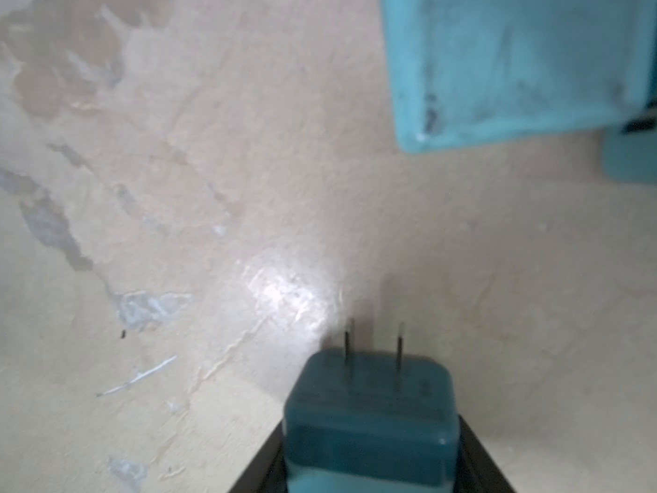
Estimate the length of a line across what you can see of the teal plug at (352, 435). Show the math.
Physical span: about 4.1 cm
Edge pixels: (283, 435), (459, 435)
Span in pixels = 459 - 283 = 176 px
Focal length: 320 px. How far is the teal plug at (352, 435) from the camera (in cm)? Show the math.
Depth = focal length * physical span / span in pixels = 320 * 4.1 / 176 = 7.5 cm
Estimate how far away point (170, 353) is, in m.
0.11
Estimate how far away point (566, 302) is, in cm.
8.3
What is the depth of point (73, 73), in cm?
8.7
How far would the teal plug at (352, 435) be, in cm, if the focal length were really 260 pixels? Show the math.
Depth = focal length * physical span / span in pixels = 260 * 4.1 / 176 = 6.1 cm
